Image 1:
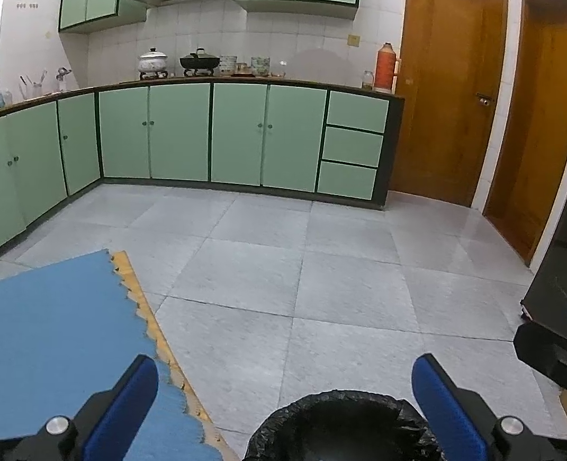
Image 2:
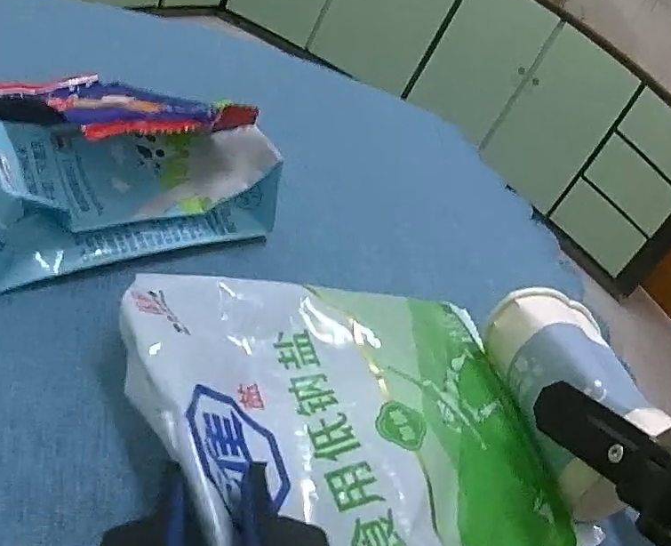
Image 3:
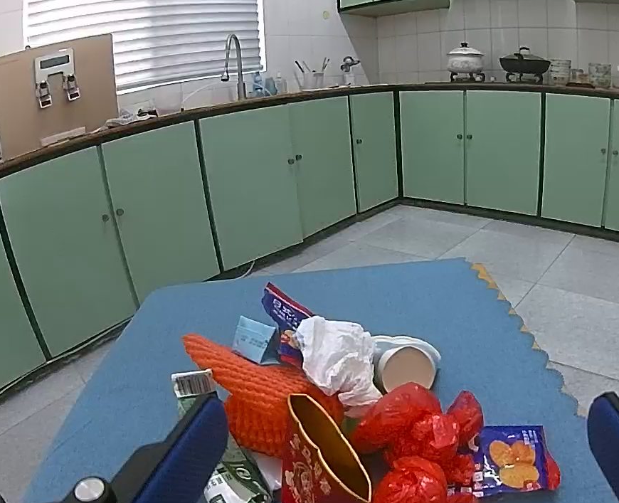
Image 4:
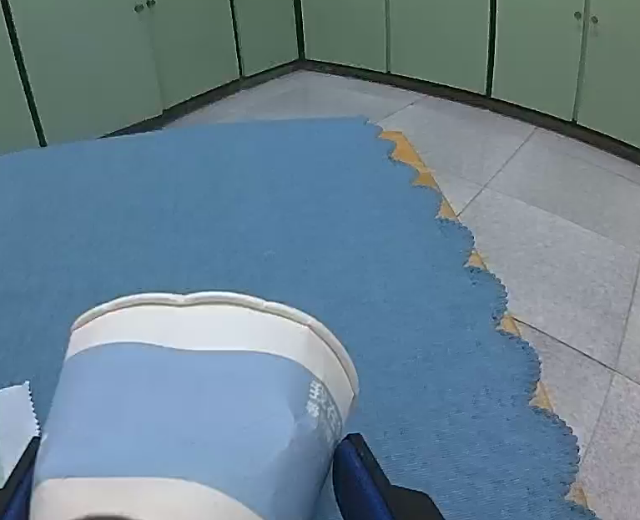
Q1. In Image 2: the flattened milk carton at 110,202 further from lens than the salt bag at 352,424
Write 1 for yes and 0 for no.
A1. 1

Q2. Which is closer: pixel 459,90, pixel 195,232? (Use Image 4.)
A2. Pixel 195,232, by the look of it.

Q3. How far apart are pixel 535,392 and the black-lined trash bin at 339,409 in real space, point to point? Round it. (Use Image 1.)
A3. Estimated: 92cm.

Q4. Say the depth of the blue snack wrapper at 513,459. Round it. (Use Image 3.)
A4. Estimated at 28cm.

